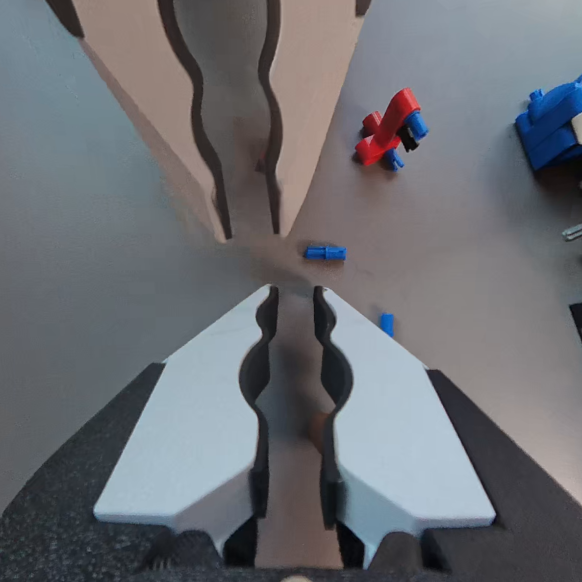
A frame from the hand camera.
the small red-and-blue assembly located at column 389, row 133 depth:
15.0 centimetres
distance camera to the blue pin located at column 325, row 252:
15.4 centimetres
the point at column 389, row 30 camera depth:
17.6 centimetres
nearer the camera, the point at column 496, row 460 or the point at column 169, row 237:
the point at column 496, row 460
Euclidean distance the small red-and-blue assembly located at column 389, row 133 to the blue pin located at column 325, row 252:
4.9 centimetres
the point at column 313, row 346 range from camera:
15.3 centimetres
measured depth of the point at column 554, row 495:
6.2 centimetres
